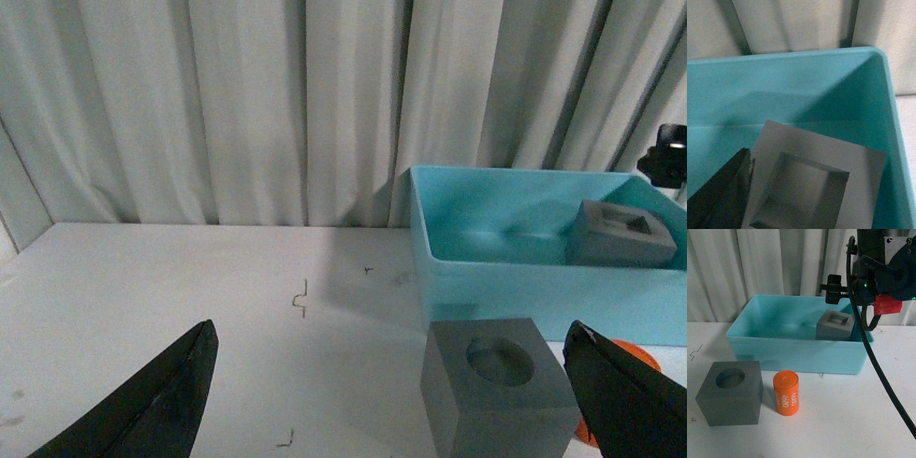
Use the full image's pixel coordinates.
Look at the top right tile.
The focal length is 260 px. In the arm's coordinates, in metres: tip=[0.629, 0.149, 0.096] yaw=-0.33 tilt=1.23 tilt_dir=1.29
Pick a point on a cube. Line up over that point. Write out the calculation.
Cube: at (809, 195)
Spot straight below the gripper: (839, 209)
Offset right in the picture ≈ -0.018 m
Offset up in the picture ≈ 0.010 m
Picture right, in the arm's axes = (cos(yaw), sin(yaw)) = (cos(-0.33), sin(-0.33)) = (0.946, -0.324)
Picture up, in the arm's axes = (-sin(yaw), cos(yaw)) = (0.324, 0.946)
Move = offset right × picture right + offset up × picture up = -0.018 × (0.946, -0.324) + 0.010 × (0.324, 0.946) = (-0.014, 0.015) m
Goal = tip + move = (0.629, 0.149) + (-0.014, 0.015) = (0.615, 0.164) m
Length of the move = √((-0.014)² + 0.015²) = 0.021 m
Already lined up (within 0.02 m)? 0.021 ≥ 0.02, so no
